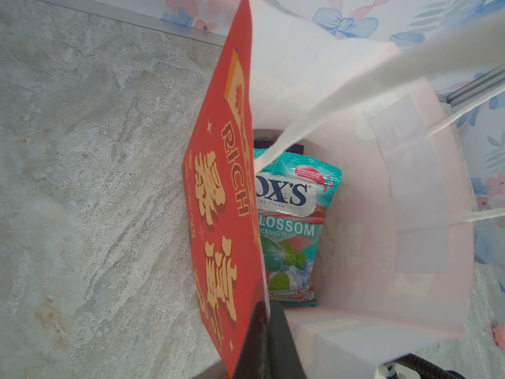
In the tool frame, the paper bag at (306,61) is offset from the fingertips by 22 millimetres right, 90 millimetres up and 83 millimetres forward.
